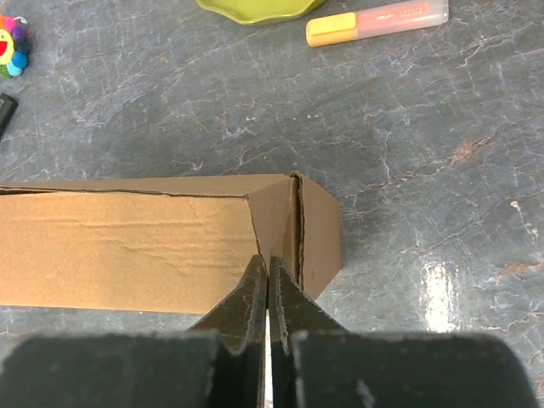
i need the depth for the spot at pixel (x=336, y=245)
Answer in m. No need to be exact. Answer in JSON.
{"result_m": 0.31}
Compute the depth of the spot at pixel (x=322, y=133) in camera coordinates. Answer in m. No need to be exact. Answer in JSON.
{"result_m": 0.34}
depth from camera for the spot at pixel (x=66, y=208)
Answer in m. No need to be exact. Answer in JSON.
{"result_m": 0.18}
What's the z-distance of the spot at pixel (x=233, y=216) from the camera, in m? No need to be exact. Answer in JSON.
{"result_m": 0.16}
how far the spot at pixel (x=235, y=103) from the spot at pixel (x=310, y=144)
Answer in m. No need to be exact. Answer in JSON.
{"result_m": 0.09}
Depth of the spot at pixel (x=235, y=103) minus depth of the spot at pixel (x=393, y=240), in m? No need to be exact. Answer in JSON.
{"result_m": 0.05}
